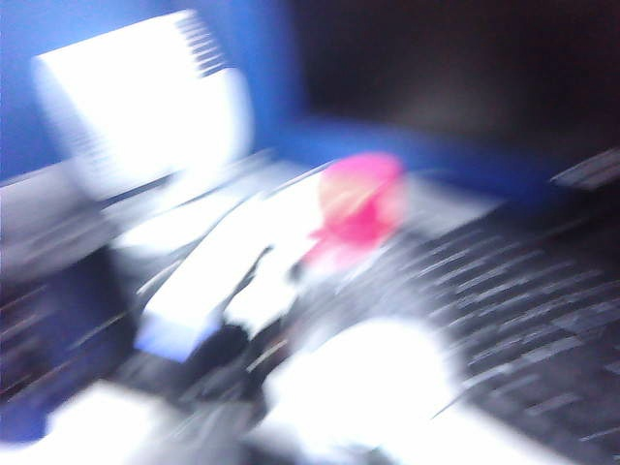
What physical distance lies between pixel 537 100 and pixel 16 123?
2.171ft

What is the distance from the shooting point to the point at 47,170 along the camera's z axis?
0.557 metres

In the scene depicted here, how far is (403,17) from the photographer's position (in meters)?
0.339

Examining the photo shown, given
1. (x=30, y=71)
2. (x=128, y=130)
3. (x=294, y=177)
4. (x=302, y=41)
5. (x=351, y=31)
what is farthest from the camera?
(x=294, y=177)

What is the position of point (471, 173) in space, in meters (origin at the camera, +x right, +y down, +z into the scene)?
(0.188, -0.069, 0.533)

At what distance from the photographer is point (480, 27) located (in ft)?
0.987

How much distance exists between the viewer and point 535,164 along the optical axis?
325 mm

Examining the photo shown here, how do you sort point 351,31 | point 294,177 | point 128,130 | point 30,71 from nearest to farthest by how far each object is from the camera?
1. point 351,31
2. point 128,130
3. point 30,71
4. point 294,177

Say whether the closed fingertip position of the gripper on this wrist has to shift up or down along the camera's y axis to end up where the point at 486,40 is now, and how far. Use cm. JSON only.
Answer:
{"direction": "up", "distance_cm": 16.8}

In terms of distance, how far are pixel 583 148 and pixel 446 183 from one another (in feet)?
0.894

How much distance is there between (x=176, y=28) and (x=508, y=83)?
45.5cm

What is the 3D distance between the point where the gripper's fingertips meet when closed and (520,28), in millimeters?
288

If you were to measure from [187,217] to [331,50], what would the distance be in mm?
350

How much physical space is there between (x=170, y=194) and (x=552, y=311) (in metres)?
0.526

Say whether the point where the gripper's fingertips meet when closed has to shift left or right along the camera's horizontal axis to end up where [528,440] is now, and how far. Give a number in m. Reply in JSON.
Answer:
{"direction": "right", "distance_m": 0.147}

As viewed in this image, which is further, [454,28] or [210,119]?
[210,119]

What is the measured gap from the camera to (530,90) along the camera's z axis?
300 mm

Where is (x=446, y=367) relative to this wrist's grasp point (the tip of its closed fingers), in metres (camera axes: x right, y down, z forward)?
(0.107, 0.066, 0.237)

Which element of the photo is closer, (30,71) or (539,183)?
(539,183)

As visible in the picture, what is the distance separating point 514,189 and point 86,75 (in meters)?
0.524

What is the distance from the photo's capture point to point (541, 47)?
0.281 metres

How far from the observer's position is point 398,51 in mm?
357

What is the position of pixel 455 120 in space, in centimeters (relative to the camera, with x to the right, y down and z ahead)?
(11.2, -8.8, 35.2)

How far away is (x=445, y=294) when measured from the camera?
38.3 centimetres

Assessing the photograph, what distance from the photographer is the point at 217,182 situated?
0.657 metres

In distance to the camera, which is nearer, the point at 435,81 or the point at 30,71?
the point at 435,81

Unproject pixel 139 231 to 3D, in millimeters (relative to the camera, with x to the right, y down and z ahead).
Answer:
(-255, 0, 643)
